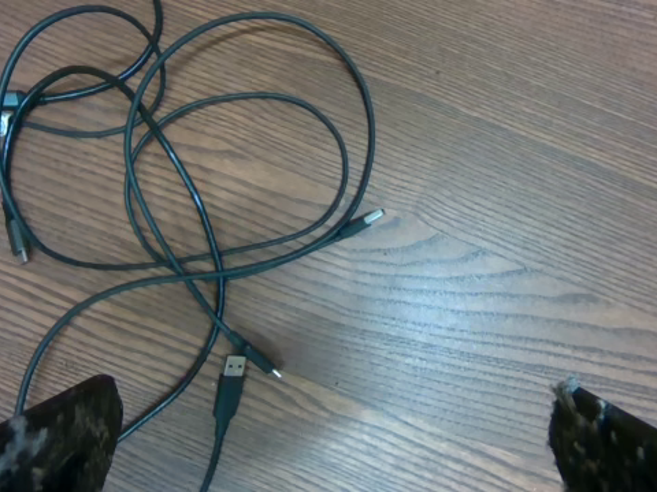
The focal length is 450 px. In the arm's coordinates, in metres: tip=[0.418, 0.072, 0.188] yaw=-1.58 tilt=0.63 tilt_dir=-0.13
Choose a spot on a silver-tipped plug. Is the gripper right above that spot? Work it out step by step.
Silver-tipped plug: pixel (371, 216)
Going straight down, the gripper lands at: (313, 349)
Offset right in the picture ≈ 0.037 m
Offset up in the picture ≈ 0.087 m
Picture right, in the arm's axes = (cos(yaw), sin(yaw)) = (cos(-1.58), sin(-1.58)) = (-0.009, -1.000)
Picture up, in the arm's axes = (-sin(yaw), cos(yaw)) = (1.000, -0.009)
Move = offset right × picture right + offset up × picture up = 0.037 × (-0.009, -1.000) + 0.087 × (1.000, -0.009) = (0.087, -0.038) m
New position = tip + move = (0.418, 0.072) + (0.087, -0.038) = (0.505, 0.034) m
Length of the move = √(0.087² + (-0.038)²) = 0.095 m
Lined up (within 0.02 m)? 0.095 ≥ 0.02, so no
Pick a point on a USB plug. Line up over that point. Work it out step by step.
USB plug: pixel (232, 369)
Going straight down, the gripper lands at: (313, 349)
Offset right in the picture ≈ -0.049 m
Offset up in the picture ≈ -0.011 m
Picture right, in the arm's axes = (cos(yaw), sin(yaw)) = (cos(-1.58), sin(-1.58)) = (-0.009, -1.000)
Picture up, in the arm's axes = (-sin(yaw), cos(yaw)) = (1.000, -0.009)
Move = offset right × picture right + offset up × picture up = -0.049 × (-0.009, -1.000) + (-0.011) × (1.000, -0.009) = (-0.011, 0.049) m
New position = tip + move = (0.418, 0.072) + (-0.011, 0.049) = (0.407, 0.121) m
Length of the move = √((-0.011)² + 0.049²) = 0.050 m
Already lined up (within 0.02 m)? 0.050 ≥ 0.02, so no
